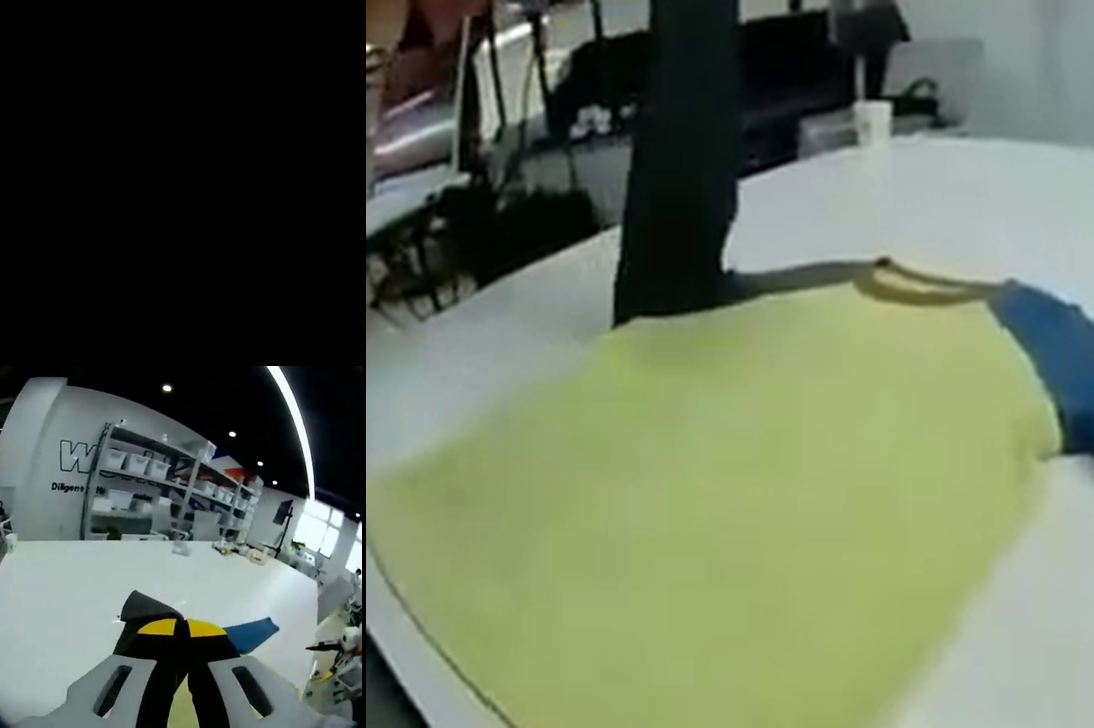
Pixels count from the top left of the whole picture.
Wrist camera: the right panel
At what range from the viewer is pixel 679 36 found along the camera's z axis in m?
0.428

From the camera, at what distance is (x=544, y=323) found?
2.046 ft

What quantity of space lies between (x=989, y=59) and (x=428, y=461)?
257.6 cm

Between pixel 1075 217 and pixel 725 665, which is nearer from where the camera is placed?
pixel 725 665

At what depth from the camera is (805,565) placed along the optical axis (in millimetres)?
269

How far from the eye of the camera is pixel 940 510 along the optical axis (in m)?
0.278

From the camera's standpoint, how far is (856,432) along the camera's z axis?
1.139ft

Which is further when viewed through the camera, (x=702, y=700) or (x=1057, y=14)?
(x=1057, y=14)

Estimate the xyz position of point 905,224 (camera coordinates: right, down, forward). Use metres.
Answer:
(0.178, -0.150, 0.693)

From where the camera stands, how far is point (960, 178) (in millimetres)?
868

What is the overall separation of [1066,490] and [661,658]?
0.189 metres

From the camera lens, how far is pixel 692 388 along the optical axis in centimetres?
43.2

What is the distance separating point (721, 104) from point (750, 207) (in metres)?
0.398

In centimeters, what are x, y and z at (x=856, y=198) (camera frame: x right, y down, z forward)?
(14.9, -20.8, 82.5)

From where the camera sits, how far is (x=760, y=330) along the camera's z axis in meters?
0.486

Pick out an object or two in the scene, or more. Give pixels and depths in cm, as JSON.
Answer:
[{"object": "dark sleeve", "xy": [676, 140], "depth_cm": 47.2}, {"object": "yellow shirt", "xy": [716, 523], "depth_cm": 30.6}]

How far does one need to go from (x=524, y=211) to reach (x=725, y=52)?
8.729 ft

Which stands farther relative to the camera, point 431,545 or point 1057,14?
point 1057,14
